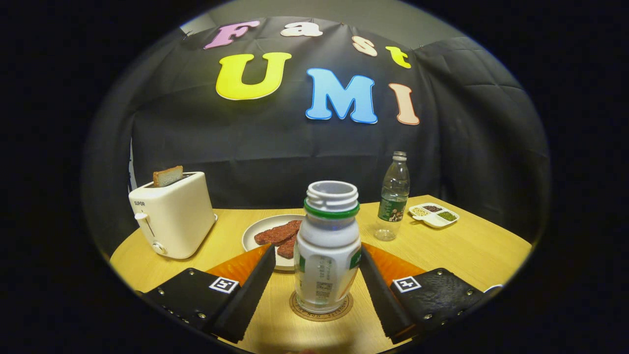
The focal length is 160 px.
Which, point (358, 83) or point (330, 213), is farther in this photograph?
point (358, 83)

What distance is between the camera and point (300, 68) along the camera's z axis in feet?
1.67

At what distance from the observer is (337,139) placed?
621mm

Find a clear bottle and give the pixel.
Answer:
(393,196)

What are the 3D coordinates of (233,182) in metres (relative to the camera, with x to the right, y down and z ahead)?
(-0.312, -0.004, 0.528)

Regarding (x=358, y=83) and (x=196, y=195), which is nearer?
(x=196, y=195)

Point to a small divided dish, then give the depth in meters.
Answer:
(435, 215), 0.408 meters

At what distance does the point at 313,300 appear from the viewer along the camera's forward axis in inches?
4.62

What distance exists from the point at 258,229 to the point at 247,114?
17.88 inches

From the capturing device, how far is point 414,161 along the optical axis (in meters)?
0.76

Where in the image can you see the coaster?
[322, 316]

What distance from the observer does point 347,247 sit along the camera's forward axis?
0.337ft

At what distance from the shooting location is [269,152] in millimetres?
550

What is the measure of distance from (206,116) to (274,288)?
2.094 ft

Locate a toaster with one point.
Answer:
(172, 214)

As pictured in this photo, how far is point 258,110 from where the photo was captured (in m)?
0.51

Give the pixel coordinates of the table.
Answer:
(471,250)

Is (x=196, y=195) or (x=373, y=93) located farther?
(x=373, y=93)

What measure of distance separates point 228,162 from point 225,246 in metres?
0.35

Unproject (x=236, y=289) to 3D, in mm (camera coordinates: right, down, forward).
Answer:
(-47, 68, 62)

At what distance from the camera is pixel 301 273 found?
0.11 meters

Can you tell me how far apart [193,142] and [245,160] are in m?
0.23
